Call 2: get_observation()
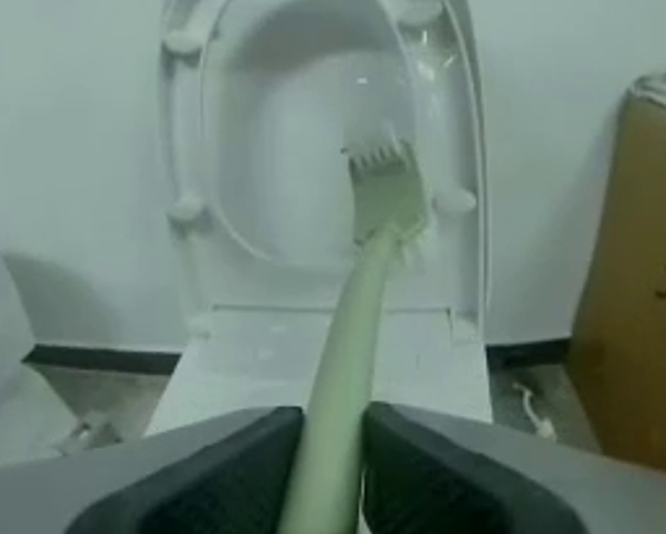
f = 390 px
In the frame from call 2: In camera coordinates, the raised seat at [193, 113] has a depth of 15.9 in.
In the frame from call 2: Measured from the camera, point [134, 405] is 39.6 in away.
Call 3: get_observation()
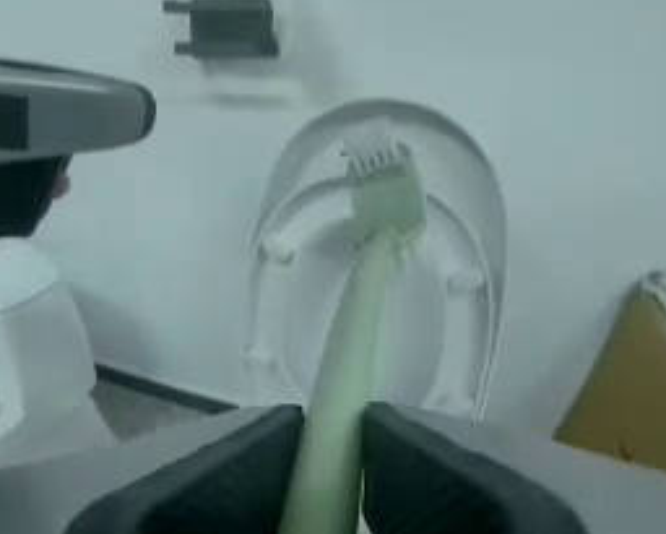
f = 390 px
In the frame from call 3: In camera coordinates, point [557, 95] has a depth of 23.1 in.
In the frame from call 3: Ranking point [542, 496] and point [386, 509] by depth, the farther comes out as point [386, 509].
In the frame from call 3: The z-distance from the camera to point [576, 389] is 34.8 in.
